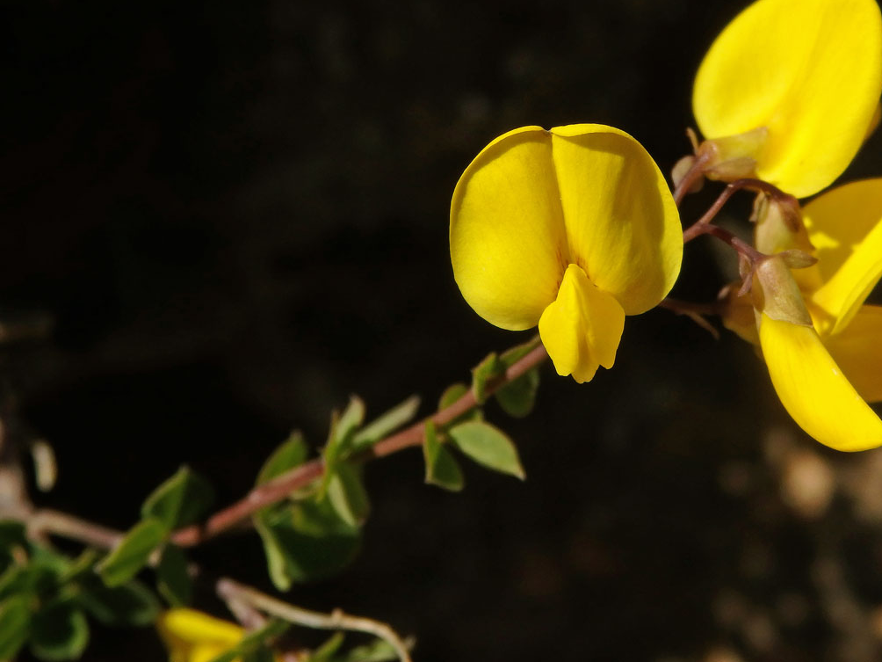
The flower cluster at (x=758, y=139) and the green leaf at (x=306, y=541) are 2.0 inches apart.
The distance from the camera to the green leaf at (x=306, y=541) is 4.8 inches.
